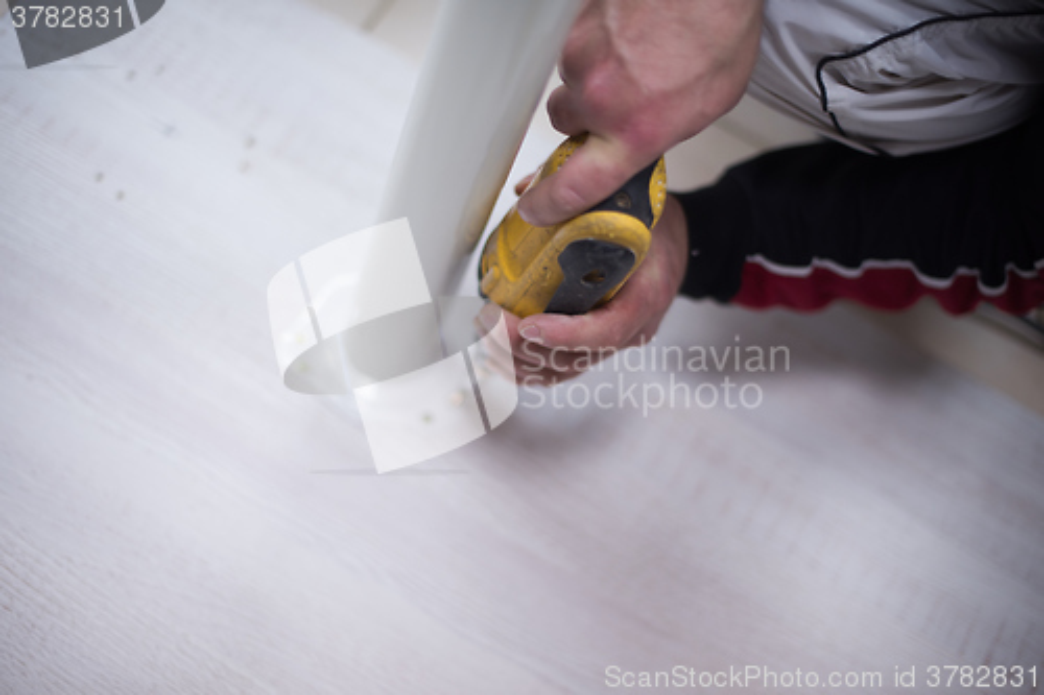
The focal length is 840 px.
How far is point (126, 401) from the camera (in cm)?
61.5
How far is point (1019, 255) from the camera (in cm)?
63.8
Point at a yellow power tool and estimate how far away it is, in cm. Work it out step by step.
Pixel: (573, 247)
Opposite edges: (487, 297), (665, 190)
Size in the image = √((665 − 487)² + (297 − 190)²) = 208 px
Real size ≈ 12.5 cm
Distance = focal length × real size ÷ size in the image = 840 × 12.5 ÷ 208 = 50.5 cm
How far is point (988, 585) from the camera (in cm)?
70.0
